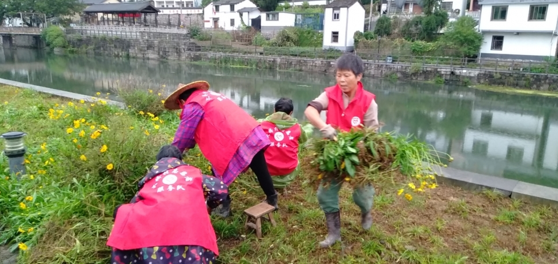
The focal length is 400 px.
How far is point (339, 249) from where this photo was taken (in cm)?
262

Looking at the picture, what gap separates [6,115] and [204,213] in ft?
14.4

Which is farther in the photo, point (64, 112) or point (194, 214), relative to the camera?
point (64, 112)

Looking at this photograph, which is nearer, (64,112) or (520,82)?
(64,112)

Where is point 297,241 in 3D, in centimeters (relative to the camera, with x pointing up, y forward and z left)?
(-74, 270, -13)

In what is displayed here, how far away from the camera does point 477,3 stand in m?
26.3

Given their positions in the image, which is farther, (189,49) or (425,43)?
(189,49)

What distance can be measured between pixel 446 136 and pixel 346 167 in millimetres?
7917

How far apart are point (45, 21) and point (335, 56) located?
29.1 m

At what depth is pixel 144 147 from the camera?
10.1ft

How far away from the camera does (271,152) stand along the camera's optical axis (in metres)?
3.25

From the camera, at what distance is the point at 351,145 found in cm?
227

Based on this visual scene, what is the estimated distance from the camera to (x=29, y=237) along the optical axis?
2.54m

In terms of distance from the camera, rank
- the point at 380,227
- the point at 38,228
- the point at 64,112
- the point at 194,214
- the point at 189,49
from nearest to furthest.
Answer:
the point at 194,214 → the point at 38,228 → the point at 380,227 → the point at 64,112 → the point at 189,49

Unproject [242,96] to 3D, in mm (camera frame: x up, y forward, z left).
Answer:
(1219, 13660, 1249)

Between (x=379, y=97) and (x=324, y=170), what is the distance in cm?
1293

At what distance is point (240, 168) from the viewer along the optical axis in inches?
104

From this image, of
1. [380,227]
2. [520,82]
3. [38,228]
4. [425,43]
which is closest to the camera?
[38,228]

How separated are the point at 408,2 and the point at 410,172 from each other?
29309 millimetres

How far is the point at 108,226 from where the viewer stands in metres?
2.50

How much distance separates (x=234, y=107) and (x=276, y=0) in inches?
1326

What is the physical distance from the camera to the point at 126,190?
2.90m

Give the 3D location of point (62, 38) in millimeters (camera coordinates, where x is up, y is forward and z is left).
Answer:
(7739, 33412, 18003)
